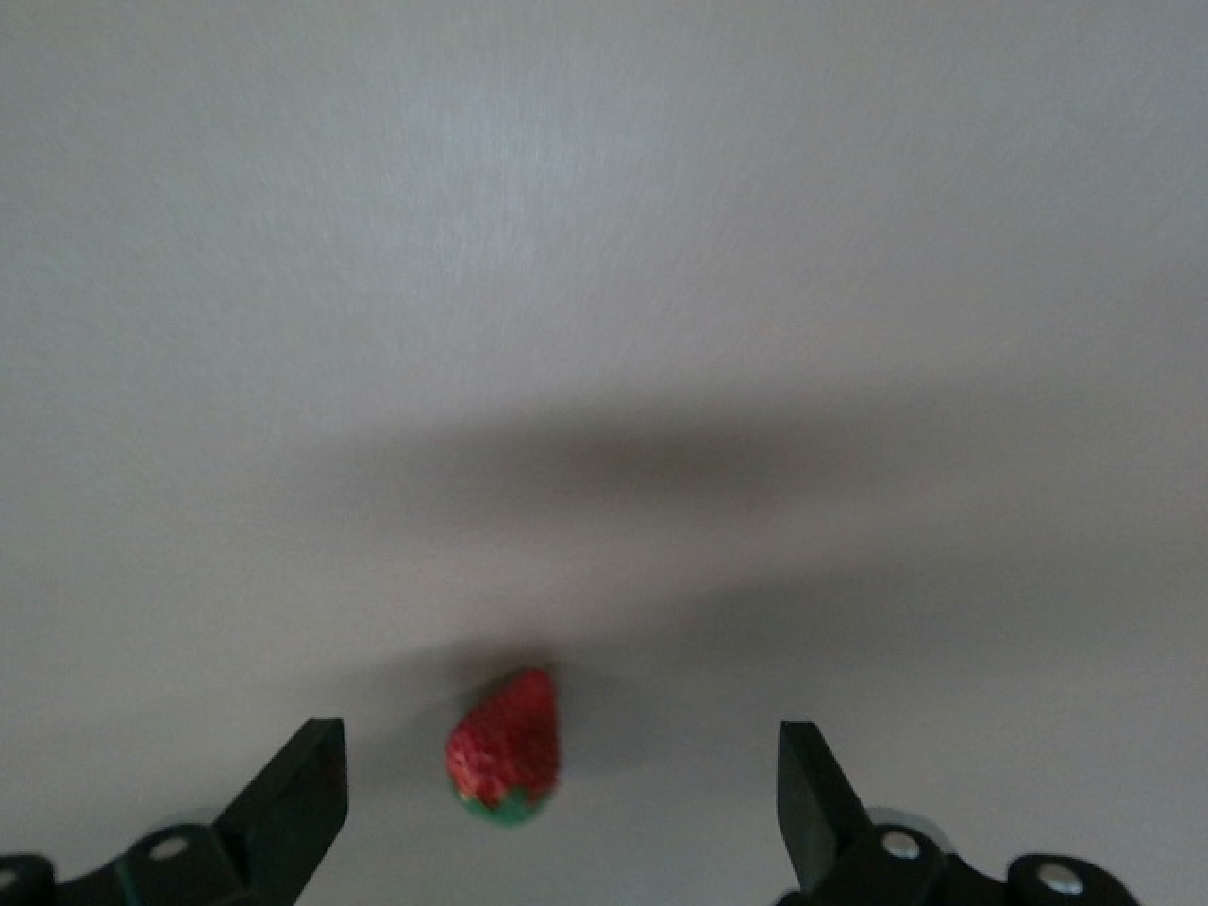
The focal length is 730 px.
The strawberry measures 2.9 centimetres across.
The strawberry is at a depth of 17.9 centimetres.
